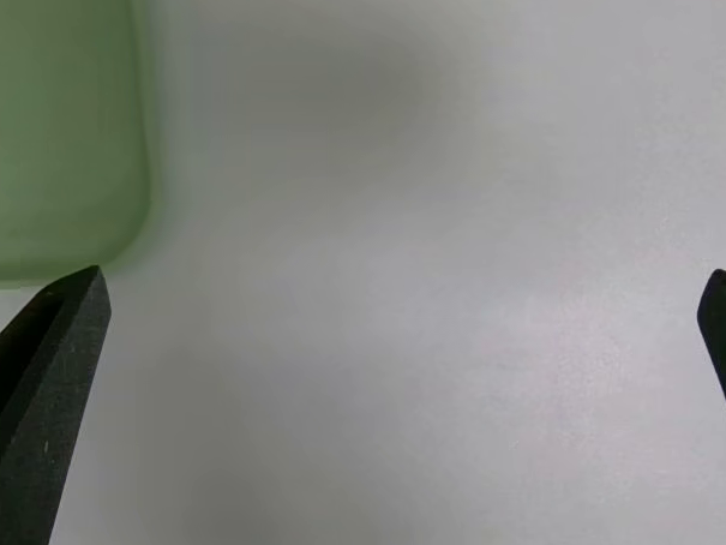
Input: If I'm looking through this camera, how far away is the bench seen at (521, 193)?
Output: 25.7cm
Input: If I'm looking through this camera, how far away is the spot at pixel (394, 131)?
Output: 25.5cm
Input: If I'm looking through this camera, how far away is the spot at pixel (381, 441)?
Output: 27.0cm
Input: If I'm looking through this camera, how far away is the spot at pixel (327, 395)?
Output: 26.8cm
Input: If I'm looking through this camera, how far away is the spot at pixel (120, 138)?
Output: 25.4cm
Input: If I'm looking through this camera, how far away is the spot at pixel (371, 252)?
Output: 26.0cm
